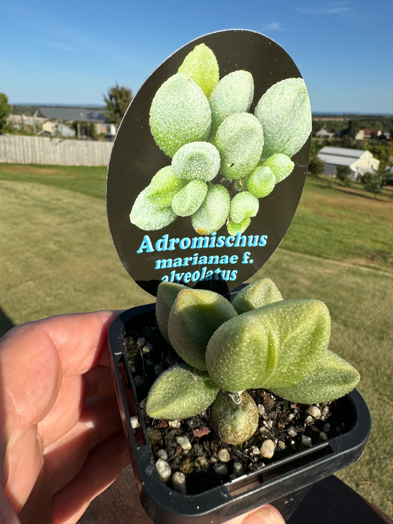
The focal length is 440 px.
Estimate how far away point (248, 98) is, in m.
0.16
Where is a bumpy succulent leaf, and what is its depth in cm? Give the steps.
Location: (269, 346)
Opposite edges: (208, 370), (329, 320)
Size in pixels = sqrt((329 - 208)^2 + (370 - 320)^2) = 131 px
Actual size: about 3.5 cm
Depth = focal length * actual size / size in pixels = 440 * 3.5 / 131 = 11.8 cm
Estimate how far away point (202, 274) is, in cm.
19.4
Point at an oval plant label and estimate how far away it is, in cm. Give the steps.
Location: (209, 164)
Opposite edges: (154, 294), (259, 34)
Size in pixels = sqrt((259 - 154)^2 + (294 - 34)^2) = 280 px
Actual size: about 10.7 cm
Depth = focal length * actual size / size in pixels = 440 * 10.7 / 280 = 16.8 cm
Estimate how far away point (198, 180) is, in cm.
16.7
